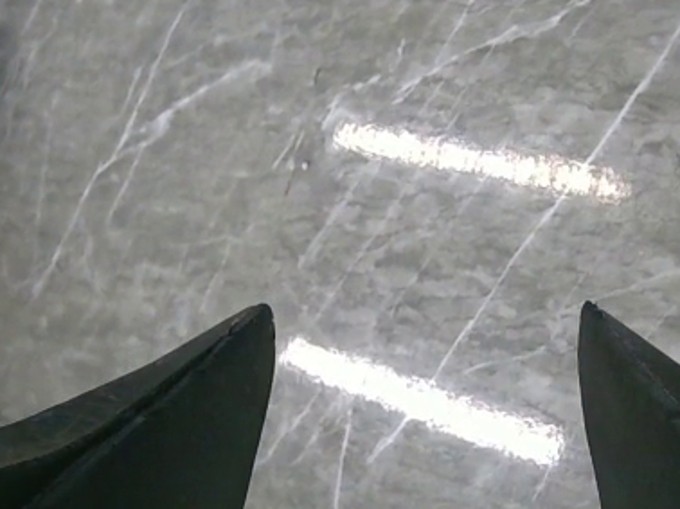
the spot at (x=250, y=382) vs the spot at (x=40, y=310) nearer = spot at (x=250, y=382)
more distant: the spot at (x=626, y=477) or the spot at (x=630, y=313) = spot at (x=630, y=313)
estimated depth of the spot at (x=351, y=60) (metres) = 0.414
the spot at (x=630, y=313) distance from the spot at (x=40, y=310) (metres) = 0.414
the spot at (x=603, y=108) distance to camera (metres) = 0.333
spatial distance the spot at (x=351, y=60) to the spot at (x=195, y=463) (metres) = 0.338
